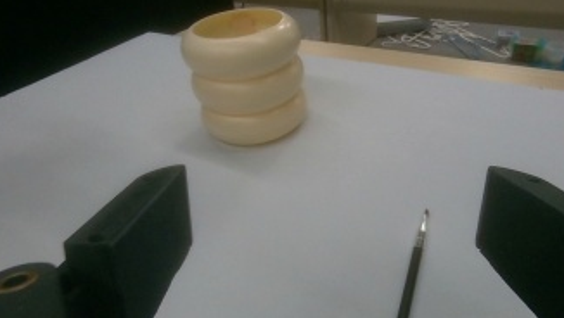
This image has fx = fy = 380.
### What's the extra depth of point column 388, row 175 beyond point column 459, row 213? [centimeters]
4.0 cm

### What's the extra depth of point column 448, row 114 beyond point column 286, row 308? [centimeters]
13.8 cm

### Is distance camera to point column 237, row 130 smaller than 60 cm? (yes/no)
Yes

### How big is the depth gap between point column 284, row 185 and point column 467, row 279? [centimeters]
8.6 cm

### What distance separates point column 286, row 308 from point column 467, row 279? [centimeters]
10.8 cm

